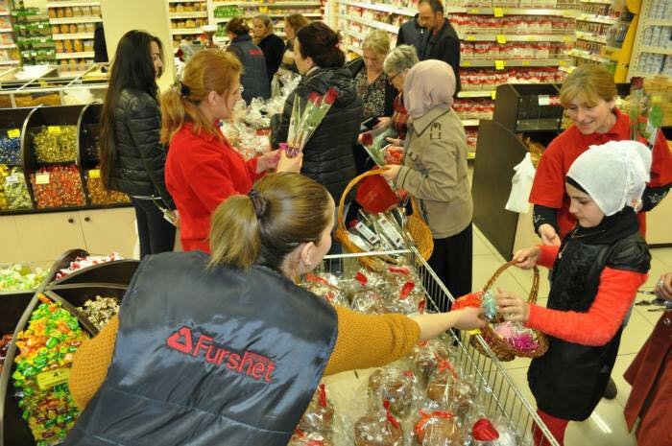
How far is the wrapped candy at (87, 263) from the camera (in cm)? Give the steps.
Endpoints: (56, 274), (118, 253)
True size ≈ 29.5 cm
Size in pixels = sqrt((118 - 56)^2 + (274 - 253)^2) = 65 px
Focal length ≈ 530 px
Depth = focal length * true size / size in pixels = 530 * 29.5 / 65 = 240.5 cm
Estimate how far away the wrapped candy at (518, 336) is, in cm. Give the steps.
Endpoints: (492, 324), (538, 347)
True size ≈ 17.2 cm
Size in pixels = sqrt((538 - 492)^2 + (347 - 324)^2) = 51 px
Depth = focal length * true size / size in pixels = 530 * 17.2 / 51 = 178.7 cm
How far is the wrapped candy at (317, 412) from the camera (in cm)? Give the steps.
Endpoints: (324, 383), (310, 435)
True size ≈ 17.0 cm
Size in pixels = sqrt((324 - 310)^2 + (435 - 383)^2) = 54 px
Depth = focal length * true size / size in pixels = 530 * 17.0 / 54 = 166.9 cm
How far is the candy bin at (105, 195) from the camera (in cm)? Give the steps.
Endpoints: (87, 195), (127, 196)
True size ≈ 32.2 cm
Size in pixels = sqrt((127 - 87)^2 + (196 - 195)^2) = 40 px
Depth = focal length * true size / size in pixels = 530 * 32.2 / 40 = 426.6 cm
